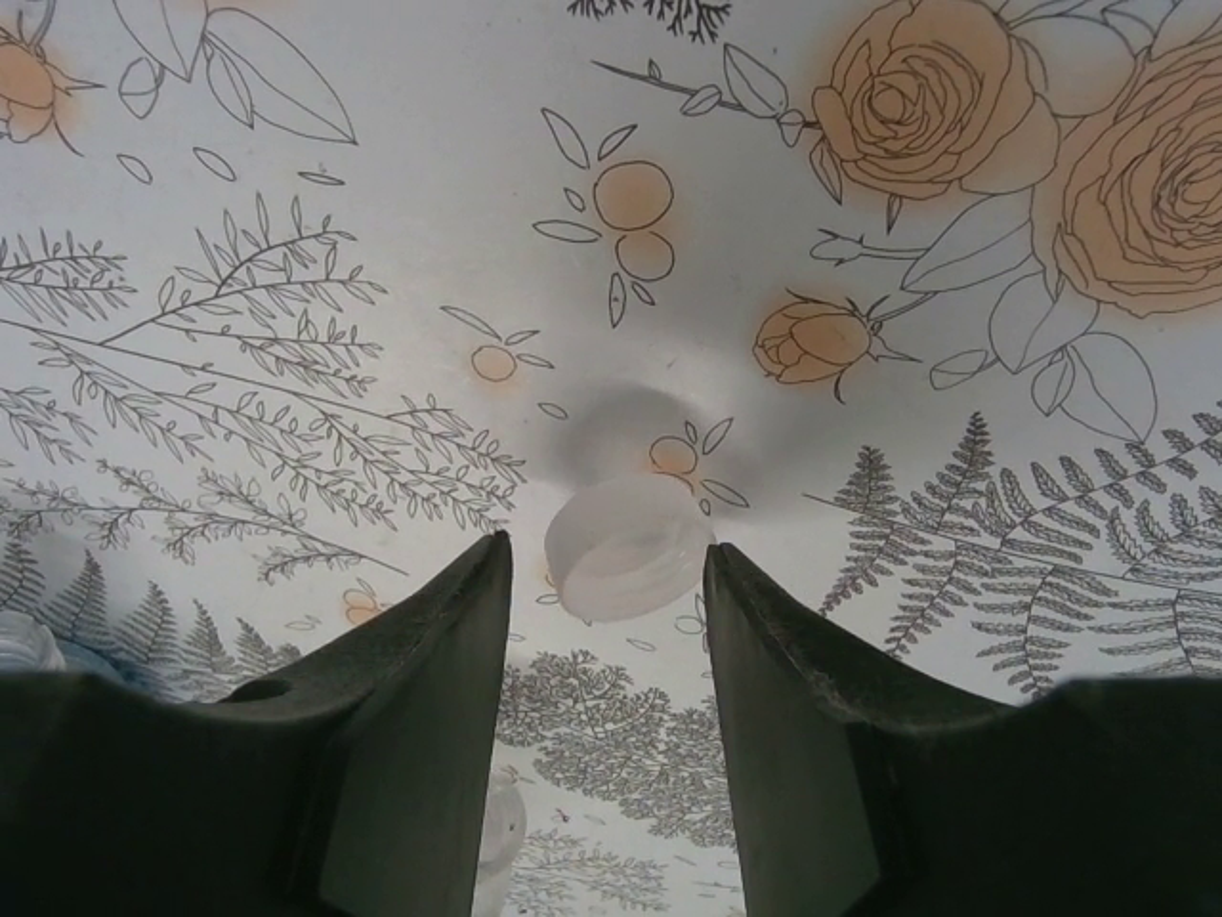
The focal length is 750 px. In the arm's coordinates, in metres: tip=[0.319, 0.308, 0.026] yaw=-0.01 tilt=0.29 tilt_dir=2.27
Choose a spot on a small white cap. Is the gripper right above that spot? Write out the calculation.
Small white cap: at (625, 545)
Spot straight below the gripper: (605, 552)
Gap right in the image ≈ 0.004 m
Gap up in the image ≈ 0.003 m
Image right, in the arm's axes = (cos(yaw), sin(yaw)) = (cos(-0.01), sin(-0.01)) = (1.000, -0.010)
Image up, in the arm's axes = (-sin(yaw), cos(yaw)) = (0.010, 1.000)
Move = gap right × image right + gap up × image up = 0.004 × (1.000, -0.010) + 0.003 × (0.010, 1.000) = (0.004, 0.003) m
Target = tip + move = (0.319, 0.308) + (0.004, 0.003) = (0.323, 0.311) m
Length of the move = √(0.004² + 0.003²) = 0.005 m
Lined up (within 0.02 m)? 0.005 < 0.02, so yes
